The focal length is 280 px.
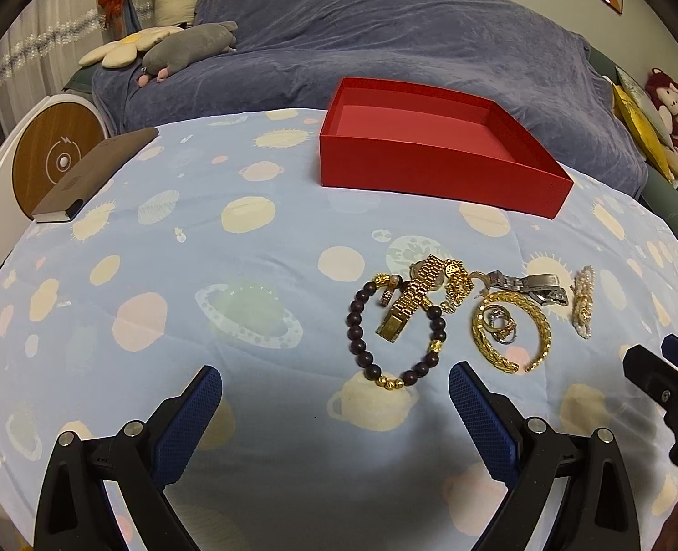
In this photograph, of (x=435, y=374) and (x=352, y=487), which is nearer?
(x=352, y=487)

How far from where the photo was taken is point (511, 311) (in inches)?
6.38

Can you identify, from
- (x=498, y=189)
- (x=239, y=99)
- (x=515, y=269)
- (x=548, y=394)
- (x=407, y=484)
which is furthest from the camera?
(x=239, y=99)

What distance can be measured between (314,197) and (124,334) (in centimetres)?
17.7

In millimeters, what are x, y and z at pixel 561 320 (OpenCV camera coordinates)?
(163, 31, 157)

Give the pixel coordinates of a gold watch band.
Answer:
[409, 298]

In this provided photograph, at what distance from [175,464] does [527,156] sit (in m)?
0.401

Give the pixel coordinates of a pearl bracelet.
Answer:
[584, 303]

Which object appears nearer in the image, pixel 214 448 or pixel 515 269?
pixel 214 448

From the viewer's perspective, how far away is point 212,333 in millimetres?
148

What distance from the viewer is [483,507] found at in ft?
0.290

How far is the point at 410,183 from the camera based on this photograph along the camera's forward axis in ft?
0.736

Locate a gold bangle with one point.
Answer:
(541, 330)

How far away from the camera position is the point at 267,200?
22.3 centimetres

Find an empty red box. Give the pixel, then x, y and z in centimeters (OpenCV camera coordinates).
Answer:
(427, 166), at (7.1, -8.9, 20.9)

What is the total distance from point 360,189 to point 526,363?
0.610 ft

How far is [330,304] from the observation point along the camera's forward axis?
0.534ft

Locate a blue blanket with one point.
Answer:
(427, 43)

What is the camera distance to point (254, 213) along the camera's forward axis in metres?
0.212

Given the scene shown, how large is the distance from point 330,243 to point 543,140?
0.880m

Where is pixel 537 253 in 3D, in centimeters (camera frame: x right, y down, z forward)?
(16.9, -2.1, 19.7)

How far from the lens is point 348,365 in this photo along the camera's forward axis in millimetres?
140

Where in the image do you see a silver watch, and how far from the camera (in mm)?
(532, 284), 166 mm
